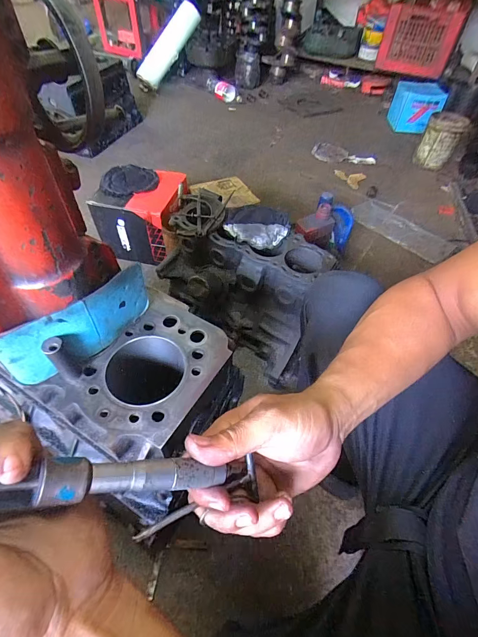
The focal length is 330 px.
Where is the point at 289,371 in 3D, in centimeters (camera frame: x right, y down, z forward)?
(13.2, 13.9, 85.5)

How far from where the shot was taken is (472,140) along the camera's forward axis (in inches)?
63.48

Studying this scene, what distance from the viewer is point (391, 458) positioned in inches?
16.08

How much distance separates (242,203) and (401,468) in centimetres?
88.3

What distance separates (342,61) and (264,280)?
7.025ft

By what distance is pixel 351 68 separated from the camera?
6.871ft

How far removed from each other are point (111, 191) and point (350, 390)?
3.186 feet

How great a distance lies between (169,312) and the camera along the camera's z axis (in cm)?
48.7

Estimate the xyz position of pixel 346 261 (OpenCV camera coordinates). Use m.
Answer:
(0.372, -0.198, 1.133)

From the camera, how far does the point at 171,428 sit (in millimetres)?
381

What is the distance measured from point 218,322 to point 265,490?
65.5 cm

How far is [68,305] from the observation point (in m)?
0.357

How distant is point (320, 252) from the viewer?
77.0cm

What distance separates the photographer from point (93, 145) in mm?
1572

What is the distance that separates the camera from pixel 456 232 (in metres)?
1.250

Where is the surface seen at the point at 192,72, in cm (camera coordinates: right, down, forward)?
(-31.1, -163.8, 218.1)

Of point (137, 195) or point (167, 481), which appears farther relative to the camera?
point (137, 195)

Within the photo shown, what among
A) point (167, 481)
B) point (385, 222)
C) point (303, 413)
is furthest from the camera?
point (385, 222)

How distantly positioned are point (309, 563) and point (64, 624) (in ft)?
2.001

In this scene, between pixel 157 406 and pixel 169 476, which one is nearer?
pixel 169 476

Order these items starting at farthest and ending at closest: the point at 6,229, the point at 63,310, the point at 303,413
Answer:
the point at 63,310, the point at 6,229, the point at 303,413

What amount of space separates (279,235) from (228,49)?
1992 millimetres

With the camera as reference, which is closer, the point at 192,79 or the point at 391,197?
the point at 391,197
